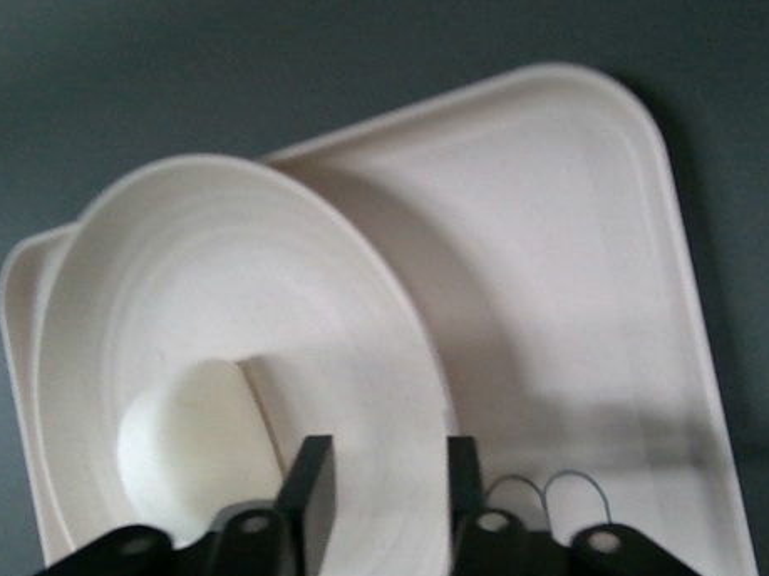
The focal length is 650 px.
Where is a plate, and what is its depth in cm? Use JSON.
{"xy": [227, 272], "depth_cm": 25.3}
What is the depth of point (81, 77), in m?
0.287
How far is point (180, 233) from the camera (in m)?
0.260
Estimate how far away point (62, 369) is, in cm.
28.0
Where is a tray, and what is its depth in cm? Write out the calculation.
Location: (565, 236)
Edge pixels: (431, 100), (756, 566)
Size in pixels = sqrt((756 - 431)**2 + (566 - 100)**2) = 568 px
Actual size ~ 16.7 cm
Distance = focal length * actual size / size in pixels = 650 * 16.7 / 568 = 19.1 cm
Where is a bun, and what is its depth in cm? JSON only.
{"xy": [186, 444], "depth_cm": 21.5}
